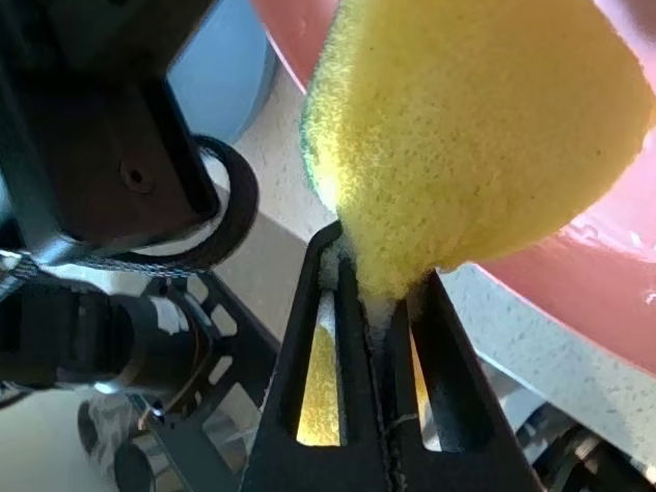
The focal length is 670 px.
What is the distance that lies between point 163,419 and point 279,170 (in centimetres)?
26.3

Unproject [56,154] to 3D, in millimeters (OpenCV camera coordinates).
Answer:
(-60, -20, 146)

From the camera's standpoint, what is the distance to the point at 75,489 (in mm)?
1790

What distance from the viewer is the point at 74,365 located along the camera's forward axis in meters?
0.492

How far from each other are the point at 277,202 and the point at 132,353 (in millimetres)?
170

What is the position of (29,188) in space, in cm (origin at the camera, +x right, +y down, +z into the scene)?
(-6.5, -1.3, 14.4)

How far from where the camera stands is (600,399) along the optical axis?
0.369 meters

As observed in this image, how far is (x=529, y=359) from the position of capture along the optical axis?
394 mm

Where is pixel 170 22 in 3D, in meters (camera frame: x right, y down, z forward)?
(-0.037, -0.052, 0.157)

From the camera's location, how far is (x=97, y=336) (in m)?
0.511

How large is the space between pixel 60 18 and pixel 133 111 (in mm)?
27

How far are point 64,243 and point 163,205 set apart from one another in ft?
0.099

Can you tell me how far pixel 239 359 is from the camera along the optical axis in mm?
594

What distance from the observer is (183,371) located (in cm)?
58.1

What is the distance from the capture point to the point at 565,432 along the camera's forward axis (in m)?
1.065

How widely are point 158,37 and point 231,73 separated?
1.327 ft

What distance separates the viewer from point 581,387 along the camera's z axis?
0.376 m

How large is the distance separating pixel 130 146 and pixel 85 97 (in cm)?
1.5
